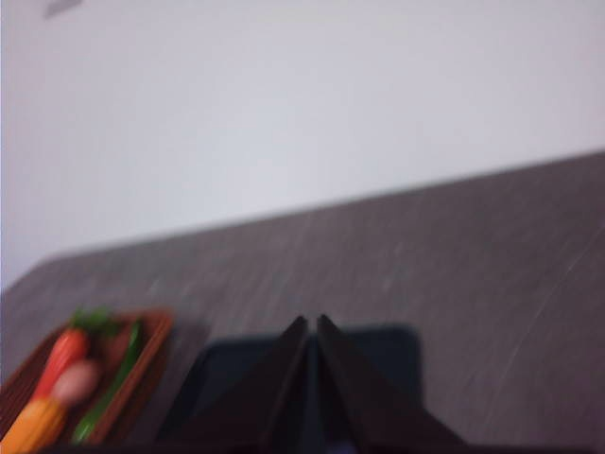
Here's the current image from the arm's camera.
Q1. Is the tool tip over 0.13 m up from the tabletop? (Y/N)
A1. Y

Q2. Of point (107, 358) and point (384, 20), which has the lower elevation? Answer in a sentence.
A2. Of point (107, 358) and point (384, 20), point (107, 358) is lower.

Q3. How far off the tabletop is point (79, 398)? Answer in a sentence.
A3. Measured up from the tabletop, point (79, 398) is at 0.041 m.

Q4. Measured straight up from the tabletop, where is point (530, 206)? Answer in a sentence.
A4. Relative to the tabletop, the height of point (530, 206) is 0.000 m.

